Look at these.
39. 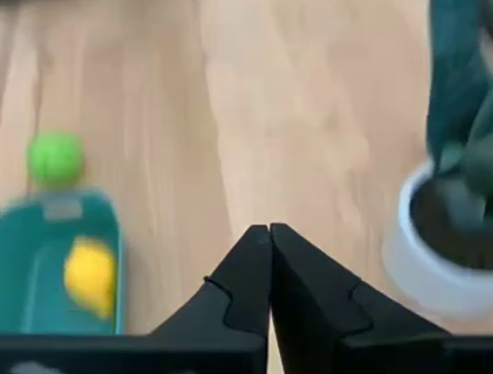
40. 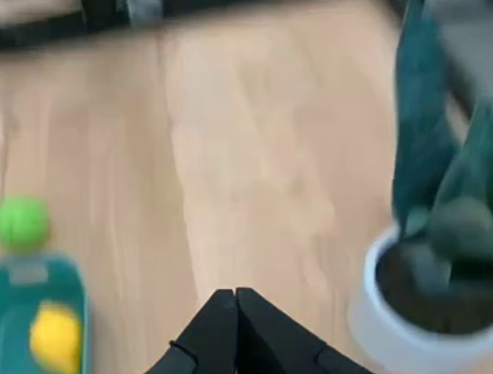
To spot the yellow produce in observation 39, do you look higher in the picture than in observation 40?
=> yes
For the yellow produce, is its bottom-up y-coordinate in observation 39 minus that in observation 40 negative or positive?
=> positive
